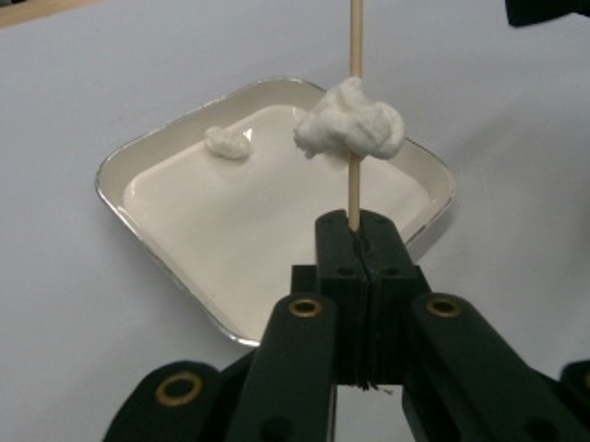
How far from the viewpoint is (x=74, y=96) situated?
285 millimetres

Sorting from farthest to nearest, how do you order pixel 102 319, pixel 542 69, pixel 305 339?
pixel 542 69 > pixel 102 319 > pixel 305 339

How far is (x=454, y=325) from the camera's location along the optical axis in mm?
65

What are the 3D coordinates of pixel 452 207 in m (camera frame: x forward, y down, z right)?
(0.226, -0.008, 0.091)

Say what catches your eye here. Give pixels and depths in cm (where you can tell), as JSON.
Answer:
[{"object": "shallow white tray", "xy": [141, 153], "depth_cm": 23.0}, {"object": "thin wooden skewer", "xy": [356, 46]}, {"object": "tabletop", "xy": [30, 111], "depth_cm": 27.4}]

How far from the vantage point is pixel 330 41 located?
348mm

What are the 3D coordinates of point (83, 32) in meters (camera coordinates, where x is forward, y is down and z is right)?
(0.345, -0.161, -0.179)

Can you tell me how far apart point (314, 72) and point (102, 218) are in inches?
7.55

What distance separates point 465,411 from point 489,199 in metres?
0.20

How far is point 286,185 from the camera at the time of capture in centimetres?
23.1

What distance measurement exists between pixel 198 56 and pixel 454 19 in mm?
251

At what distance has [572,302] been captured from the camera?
187 millimetres

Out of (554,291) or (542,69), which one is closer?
(554,291)

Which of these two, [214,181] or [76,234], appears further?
[214,181]

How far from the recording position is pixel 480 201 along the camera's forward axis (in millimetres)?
229

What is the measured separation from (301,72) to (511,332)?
235mm

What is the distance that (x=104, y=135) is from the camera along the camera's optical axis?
0.26m

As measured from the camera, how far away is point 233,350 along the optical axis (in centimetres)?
17.0
